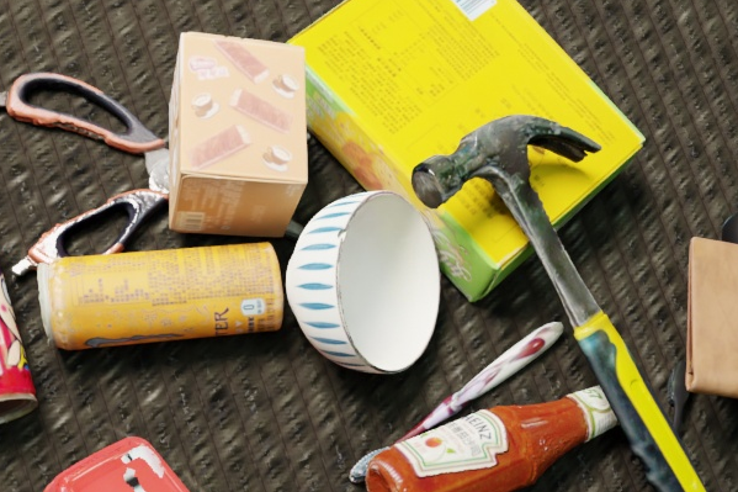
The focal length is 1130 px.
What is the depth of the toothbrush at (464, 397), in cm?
76.8
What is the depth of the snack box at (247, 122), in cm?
72.3
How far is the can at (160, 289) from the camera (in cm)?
71.9
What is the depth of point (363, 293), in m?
0.70
